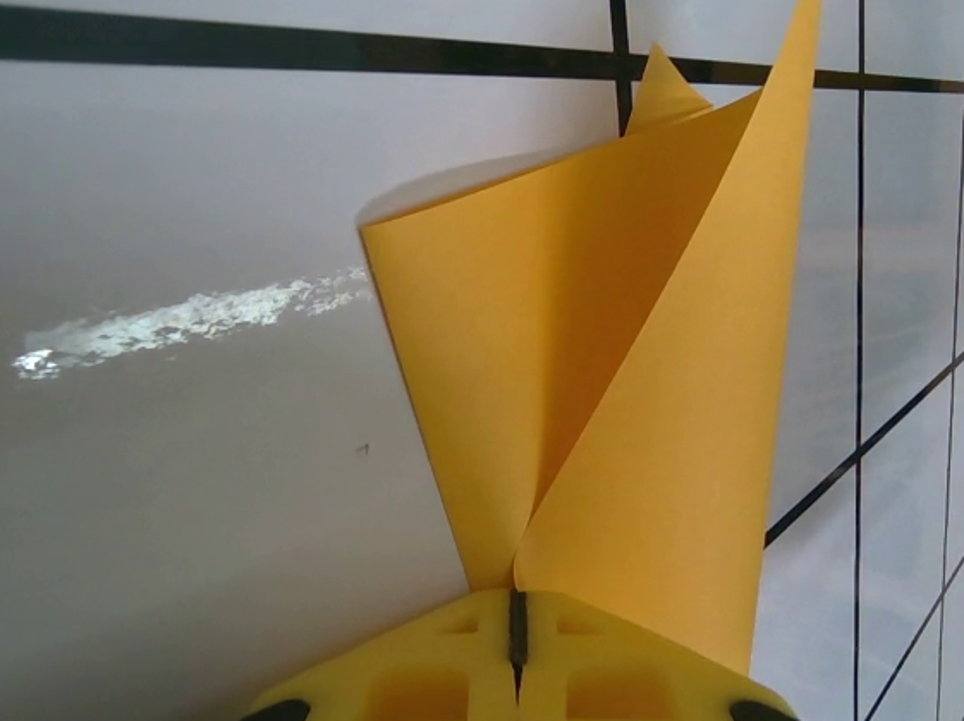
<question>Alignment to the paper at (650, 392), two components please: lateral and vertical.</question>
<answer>That's 2.1 cm to the right and 2.2 cm up.</answer>
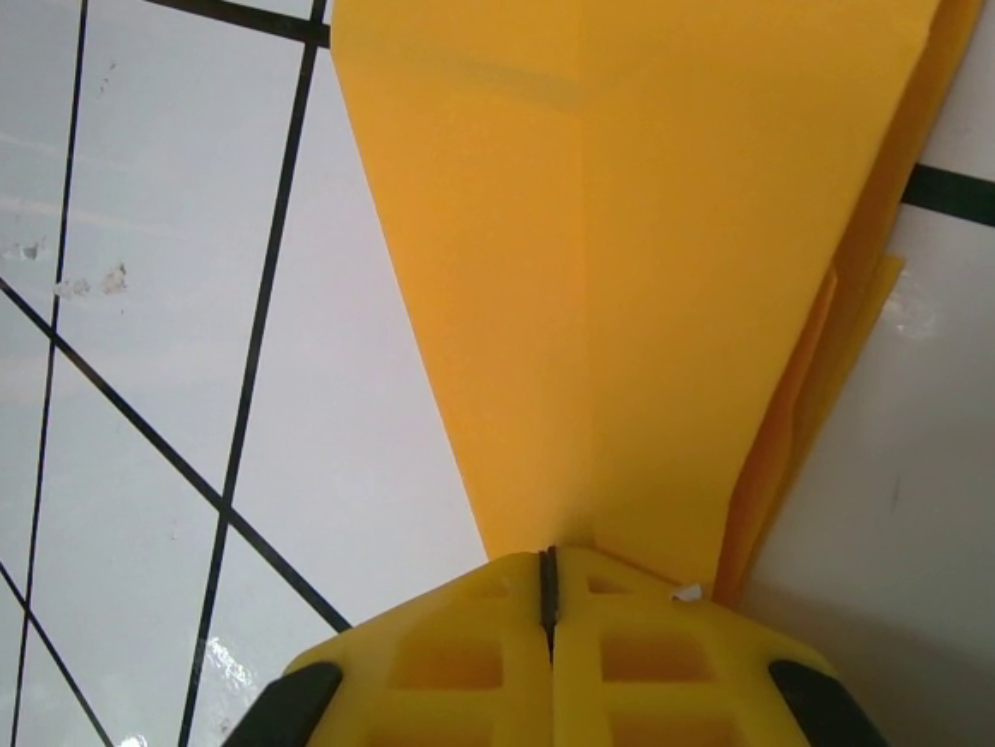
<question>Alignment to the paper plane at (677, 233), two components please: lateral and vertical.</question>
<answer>That's 1.4 cm to the right and 4.9 cm up.</answer>
